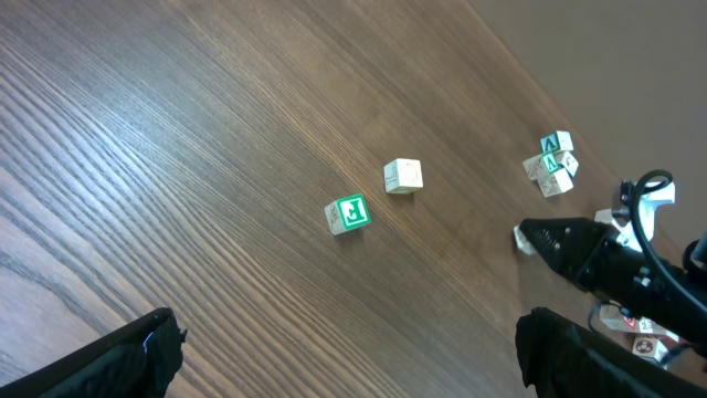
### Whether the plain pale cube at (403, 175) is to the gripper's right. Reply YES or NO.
YES.

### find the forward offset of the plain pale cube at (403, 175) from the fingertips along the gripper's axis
0.275 m.

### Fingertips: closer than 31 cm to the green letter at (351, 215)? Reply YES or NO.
YES.

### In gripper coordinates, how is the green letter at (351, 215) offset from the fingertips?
0.002 m left; 0.088 m down; 0.224 m forward.

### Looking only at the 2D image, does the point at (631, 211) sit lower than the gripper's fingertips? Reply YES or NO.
NO.

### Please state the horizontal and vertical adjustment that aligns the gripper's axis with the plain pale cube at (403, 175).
0.052 m right; 0.069 m down.

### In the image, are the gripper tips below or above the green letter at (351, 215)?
Below.

